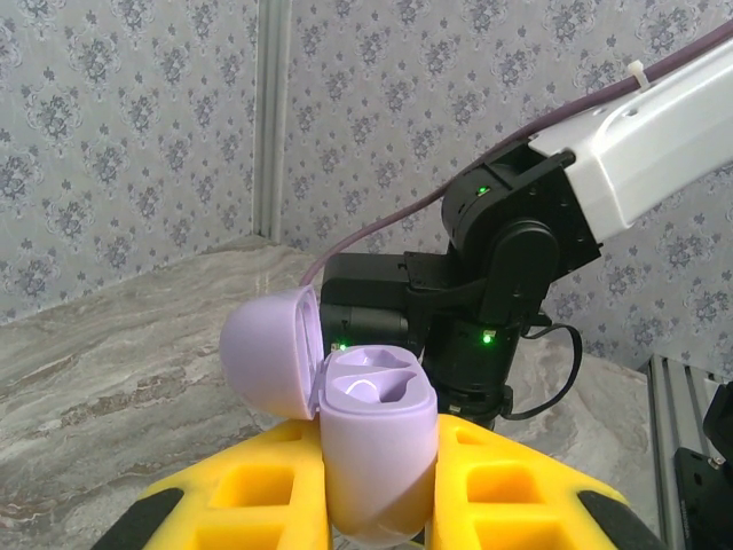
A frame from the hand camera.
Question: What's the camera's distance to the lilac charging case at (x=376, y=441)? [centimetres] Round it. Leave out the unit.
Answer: 7

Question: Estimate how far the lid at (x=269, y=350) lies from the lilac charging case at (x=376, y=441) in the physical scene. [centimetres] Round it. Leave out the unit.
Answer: 2

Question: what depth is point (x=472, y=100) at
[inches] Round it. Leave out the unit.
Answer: 28

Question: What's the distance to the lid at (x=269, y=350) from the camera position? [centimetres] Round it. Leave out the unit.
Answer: 7

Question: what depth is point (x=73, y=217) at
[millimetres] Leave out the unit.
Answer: 592

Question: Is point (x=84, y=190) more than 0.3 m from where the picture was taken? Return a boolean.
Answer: True

